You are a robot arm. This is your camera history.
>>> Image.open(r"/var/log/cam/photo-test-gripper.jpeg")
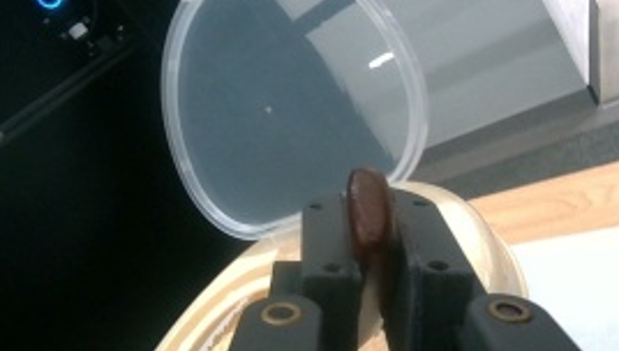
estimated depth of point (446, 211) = 7.7in
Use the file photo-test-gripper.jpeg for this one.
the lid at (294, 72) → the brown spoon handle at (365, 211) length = 5.9in
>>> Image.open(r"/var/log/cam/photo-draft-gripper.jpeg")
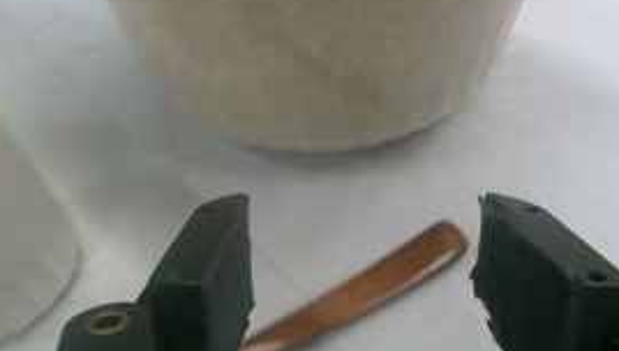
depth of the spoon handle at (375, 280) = 6.9in
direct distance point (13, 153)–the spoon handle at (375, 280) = 4.8in
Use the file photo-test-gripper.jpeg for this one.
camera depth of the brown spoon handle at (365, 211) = 3.7in
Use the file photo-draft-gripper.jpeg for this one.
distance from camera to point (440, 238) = 7.2in
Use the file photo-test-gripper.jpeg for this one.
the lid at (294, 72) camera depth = 9.1in
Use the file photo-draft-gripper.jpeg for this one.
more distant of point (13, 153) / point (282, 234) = point (282, 234)
